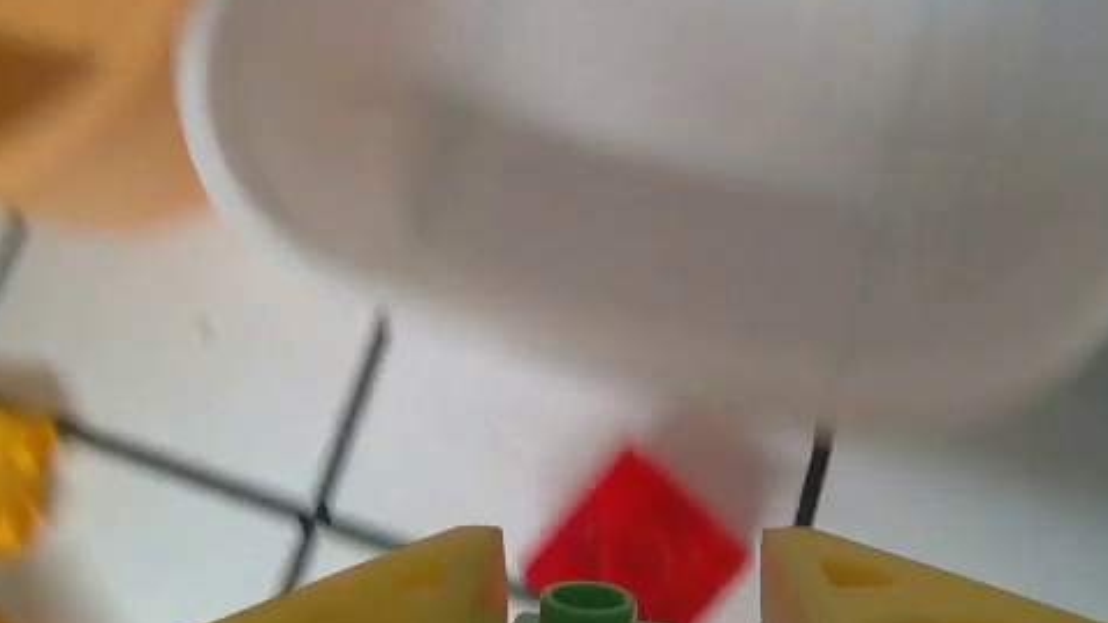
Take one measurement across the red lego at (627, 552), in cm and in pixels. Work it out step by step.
Real span ≈ 2.9 cm
Endpoints: (574, 510), (700, 611)
Apparent span = √((700 - 574)² + (611 - 510)²) = 161 px
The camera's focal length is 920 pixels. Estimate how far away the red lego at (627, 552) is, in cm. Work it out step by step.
Distance from the camera = focal length × real span / apparent span = 920 × 2.9 / 161 = 16.6 cm
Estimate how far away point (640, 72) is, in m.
0.21
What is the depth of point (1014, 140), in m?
0.20
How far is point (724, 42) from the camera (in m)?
0.21
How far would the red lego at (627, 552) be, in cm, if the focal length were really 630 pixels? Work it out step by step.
Distance from the camera = focal length × real span / apparent span = 630 × 2.9 / 161 = 11.3 cm
